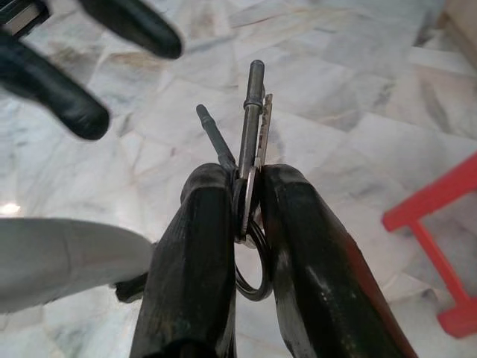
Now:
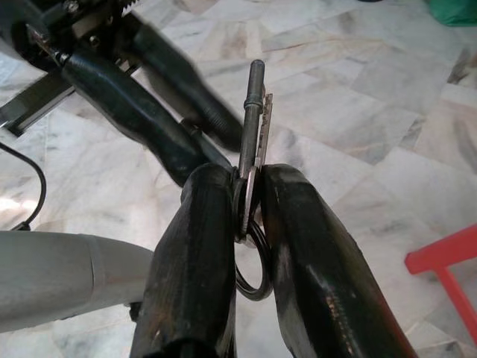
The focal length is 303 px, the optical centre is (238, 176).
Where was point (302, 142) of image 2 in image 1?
[277, 116]
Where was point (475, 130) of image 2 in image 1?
[440, 90]
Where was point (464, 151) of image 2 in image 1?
[432, 111]
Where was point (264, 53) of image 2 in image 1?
[232, 29]
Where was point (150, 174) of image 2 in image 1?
[128, 162]
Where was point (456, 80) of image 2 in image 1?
[421, 43]
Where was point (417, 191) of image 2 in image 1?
[390, 153]
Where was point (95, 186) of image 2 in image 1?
[72, 178]
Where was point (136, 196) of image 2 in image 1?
[115, 184]
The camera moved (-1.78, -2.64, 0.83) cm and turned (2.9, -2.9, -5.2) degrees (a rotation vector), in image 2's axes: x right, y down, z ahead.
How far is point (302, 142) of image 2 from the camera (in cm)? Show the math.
Match in image 1: (277, 116)
Lens distortion: small
Corrected for the turn = (277, 116) rotated by (-2.9, 2.9, 5.2) degrees = (297, 136)
Parallax in y = 136 - 142 = -6 px, too small to triangulate
Depth ≈ 108.1 cm
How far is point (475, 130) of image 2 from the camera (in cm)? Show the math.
Match in image 1: (440, 90)
Lens distortion: small
Corrected for the turn = (440, 90) rotated by (-2.9, 2.9, 5.2) degrees = (467, 123)
Parallax in x = 467 - 475 = -8 px, too small to triangulate
Depth ≈ 106.1 cm
